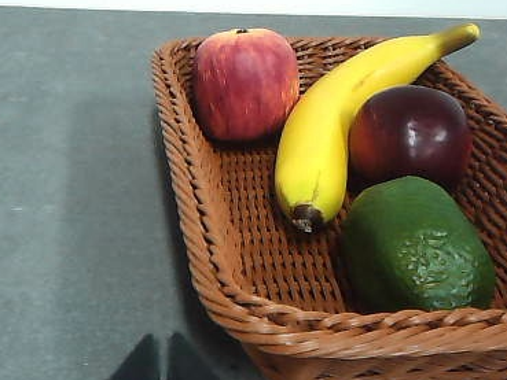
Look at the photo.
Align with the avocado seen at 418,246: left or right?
right

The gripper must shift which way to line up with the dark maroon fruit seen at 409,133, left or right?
right

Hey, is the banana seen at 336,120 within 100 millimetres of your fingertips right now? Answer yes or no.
no

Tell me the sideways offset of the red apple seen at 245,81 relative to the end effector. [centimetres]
right: 4.8 centimetres

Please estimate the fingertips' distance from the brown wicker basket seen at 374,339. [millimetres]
around 108 millimetres

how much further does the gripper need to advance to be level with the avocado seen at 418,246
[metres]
around 0.123 metres

